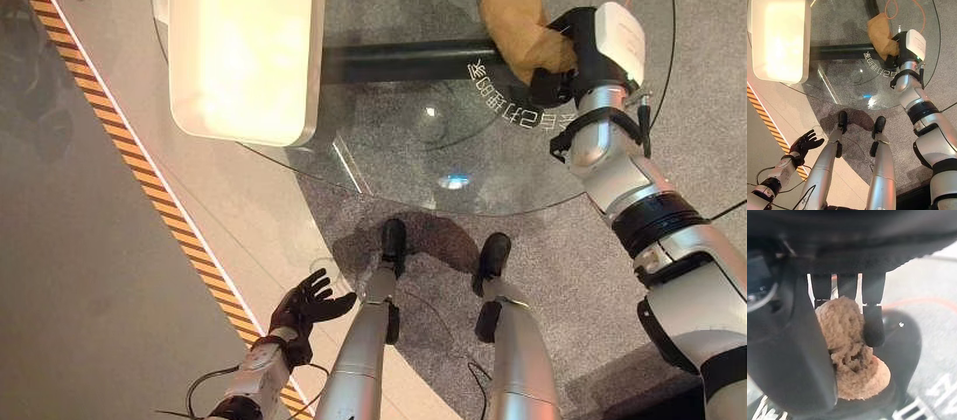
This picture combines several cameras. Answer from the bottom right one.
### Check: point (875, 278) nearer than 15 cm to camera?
yep

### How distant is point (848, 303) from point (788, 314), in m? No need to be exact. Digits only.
0.05

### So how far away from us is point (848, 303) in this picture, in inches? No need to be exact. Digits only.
4

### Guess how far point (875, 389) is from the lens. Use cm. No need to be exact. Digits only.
10

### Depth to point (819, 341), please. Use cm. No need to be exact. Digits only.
7

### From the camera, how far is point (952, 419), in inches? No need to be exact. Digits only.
4

